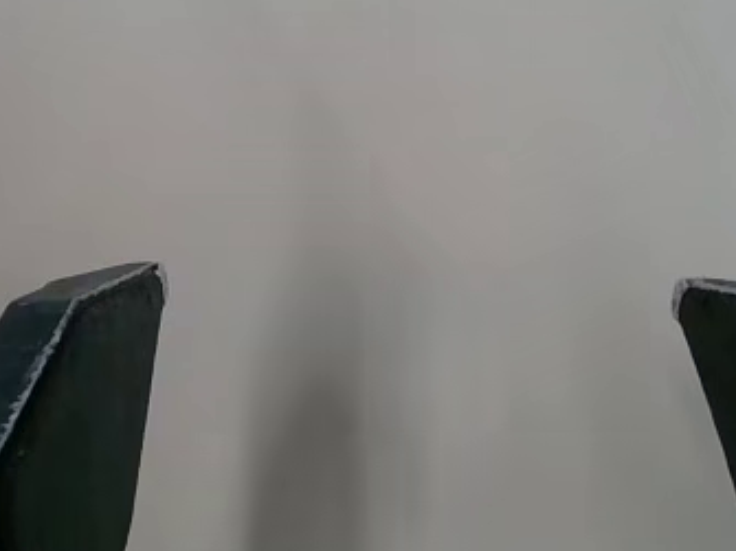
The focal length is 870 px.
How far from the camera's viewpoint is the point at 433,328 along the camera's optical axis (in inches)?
5.67

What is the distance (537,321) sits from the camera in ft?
0.470

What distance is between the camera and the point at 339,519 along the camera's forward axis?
0.412 feet

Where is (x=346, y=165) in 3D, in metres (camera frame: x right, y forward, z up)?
(-0.004, 0.165, 0.021)

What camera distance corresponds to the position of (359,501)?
127 mm

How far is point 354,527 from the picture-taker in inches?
4.92

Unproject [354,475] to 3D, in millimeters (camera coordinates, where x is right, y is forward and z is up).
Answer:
(-2, 129, -29)

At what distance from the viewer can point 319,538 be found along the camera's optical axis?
12.4 centimetres

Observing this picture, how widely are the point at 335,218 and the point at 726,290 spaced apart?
8.1 centimetres

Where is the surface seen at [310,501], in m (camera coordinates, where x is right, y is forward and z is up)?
(-0.008, 0.127, -0.033)

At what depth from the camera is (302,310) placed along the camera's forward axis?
0.146 metres

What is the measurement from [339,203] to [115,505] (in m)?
0.090

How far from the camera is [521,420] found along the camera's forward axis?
0.435ft

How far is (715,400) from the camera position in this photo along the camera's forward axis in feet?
0.309
